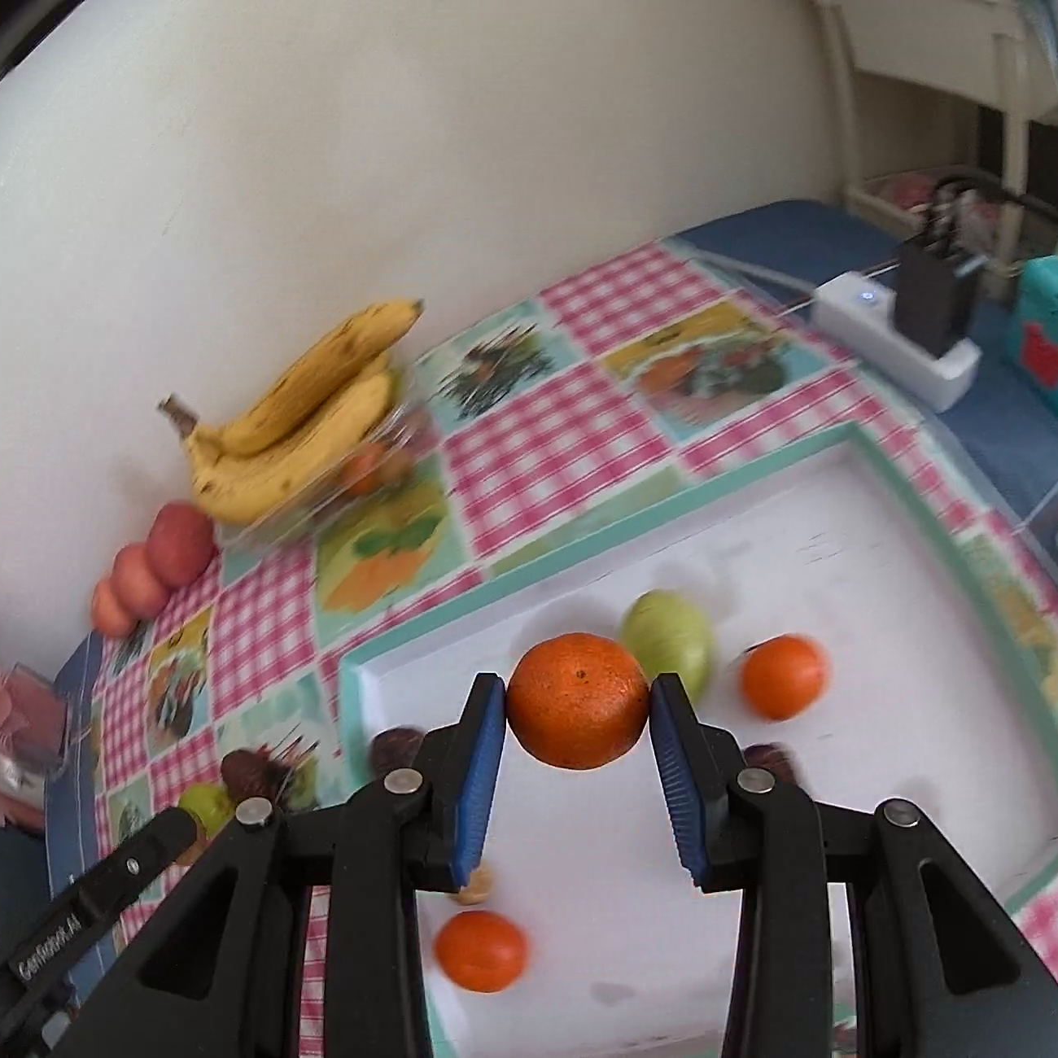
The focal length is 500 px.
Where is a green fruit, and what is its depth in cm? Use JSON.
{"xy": [673, 636], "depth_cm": 18.4}
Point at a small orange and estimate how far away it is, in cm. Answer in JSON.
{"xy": [784, 675], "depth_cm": 16.7}
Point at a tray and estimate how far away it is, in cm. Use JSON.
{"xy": [859, 570], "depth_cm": 20.4}
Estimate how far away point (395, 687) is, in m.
0.252
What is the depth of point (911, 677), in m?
0.174
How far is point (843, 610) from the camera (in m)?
0.198
